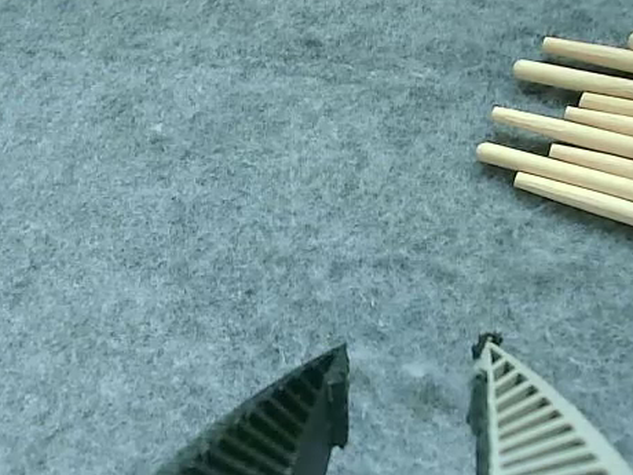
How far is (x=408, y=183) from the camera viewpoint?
0.181m

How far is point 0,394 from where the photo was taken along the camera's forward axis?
20.0 cm

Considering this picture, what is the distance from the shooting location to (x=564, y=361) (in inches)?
5.85

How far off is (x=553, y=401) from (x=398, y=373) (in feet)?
0.191

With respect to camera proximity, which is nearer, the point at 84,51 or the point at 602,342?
the point at 602,342

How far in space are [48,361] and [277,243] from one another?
0.081 metres

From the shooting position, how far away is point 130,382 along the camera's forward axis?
0.614 ft

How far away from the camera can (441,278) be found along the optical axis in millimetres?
167

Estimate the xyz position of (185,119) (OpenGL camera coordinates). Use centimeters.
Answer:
(-4.5, 4.0, -21.9)

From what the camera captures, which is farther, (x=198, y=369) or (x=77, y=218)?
(x=77, y=218)

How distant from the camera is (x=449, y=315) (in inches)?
6.39

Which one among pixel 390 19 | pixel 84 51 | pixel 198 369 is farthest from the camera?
pixel 84 51

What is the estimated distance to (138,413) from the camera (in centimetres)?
18.2

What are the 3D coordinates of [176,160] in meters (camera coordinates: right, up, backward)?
(-0.046, 0.026, -0.213)

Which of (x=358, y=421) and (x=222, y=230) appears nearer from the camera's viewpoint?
(x=358, y=421)

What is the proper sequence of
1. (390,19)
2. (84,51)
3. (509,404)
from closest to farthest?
(509,404)
(390,19)
(84,51)

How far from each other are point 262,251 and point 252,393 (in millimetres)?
42

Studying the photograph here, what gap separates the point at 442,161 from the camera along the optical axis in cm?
18.0

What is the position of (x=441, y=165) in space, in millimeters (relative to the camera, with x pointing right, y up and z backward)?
(36, 21, -180)

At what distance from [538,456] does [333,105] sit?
133mm

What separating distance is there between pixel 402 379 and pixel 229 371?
0.166 feet

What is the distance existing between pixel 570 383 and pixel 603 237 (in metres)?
0.039

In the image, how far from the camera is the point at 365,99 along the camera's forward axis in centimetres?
19.7
